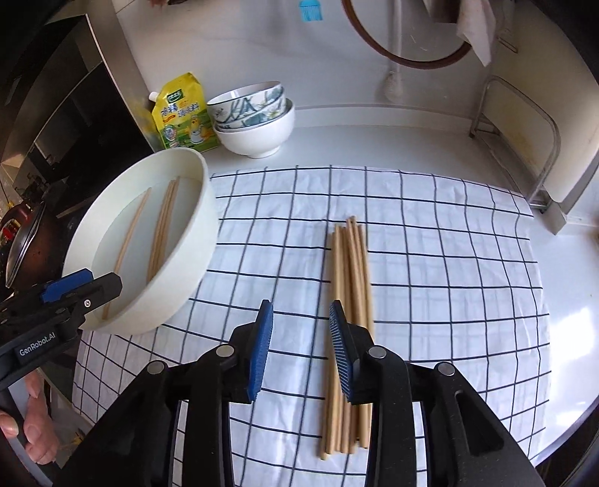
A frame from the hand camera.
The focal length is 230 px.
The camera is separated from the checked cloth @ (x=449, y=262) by 0.224 m.
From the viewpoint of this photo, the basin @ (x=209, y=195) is 0.232 m away.
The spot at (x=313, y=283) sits 0.236 m from the camera.
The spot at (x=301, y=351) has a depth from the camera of 0.203 m.
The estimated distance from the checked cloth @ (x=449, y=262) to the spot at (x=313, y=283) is 0.158 m.
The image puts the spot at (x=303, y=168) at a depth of 0.301 m.
